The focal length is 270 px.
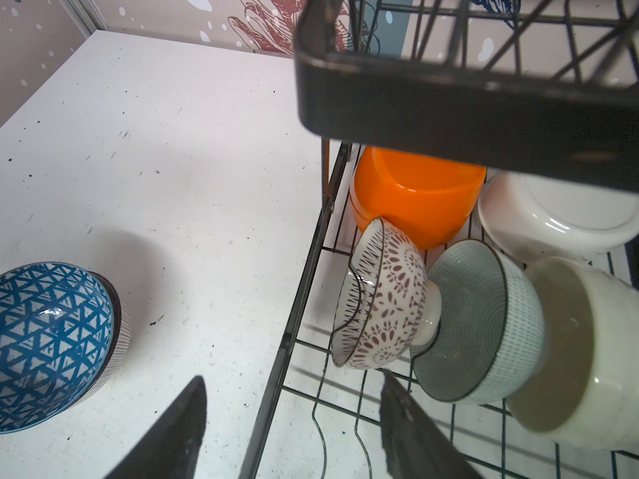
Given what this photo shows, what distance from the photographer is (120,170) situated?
357 millimetres

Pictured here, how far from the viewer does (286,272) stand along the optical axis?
296 mm

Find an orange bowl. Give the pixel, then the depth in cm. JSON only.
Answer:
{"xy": [414, 198], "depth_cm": 22.4}

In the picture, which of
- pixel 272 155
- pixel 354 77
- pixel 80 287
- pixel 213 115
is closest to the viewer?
pixel 354 77

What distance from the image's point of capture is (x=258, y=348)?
0.871 ft

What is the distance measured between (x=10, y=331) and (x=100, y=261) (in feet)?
0.330

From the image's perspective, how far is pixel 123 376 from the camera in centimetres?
25.4

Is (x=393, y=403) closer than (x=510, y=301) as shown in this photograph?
Yes

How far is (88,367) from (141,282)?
89 mm

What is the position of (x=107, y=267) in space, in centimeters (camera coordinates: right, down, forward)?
(-25.4, 3.2, 29.9)

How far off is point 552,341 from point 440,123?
19.1 cm

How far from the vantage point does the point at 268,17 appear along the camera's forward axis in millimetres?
442

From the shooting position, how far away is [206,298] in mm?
285

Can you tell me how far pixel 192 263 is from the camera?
30.1 centimetres

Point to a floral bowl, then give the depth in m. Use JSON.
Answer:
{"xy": [380, 306], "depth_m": 0.168}

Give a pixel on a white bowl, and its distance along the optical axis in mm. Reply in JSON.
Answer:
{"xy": [563, 216], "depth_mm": 234}

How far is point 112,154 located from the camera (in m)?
0.369

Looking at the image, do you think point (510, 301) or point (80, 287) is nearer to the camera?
point (510, 301)

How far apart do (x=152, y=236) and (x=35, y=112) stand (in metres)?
0.354

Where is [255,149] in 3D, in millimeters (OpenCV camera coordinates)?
(-91, -118, 367)
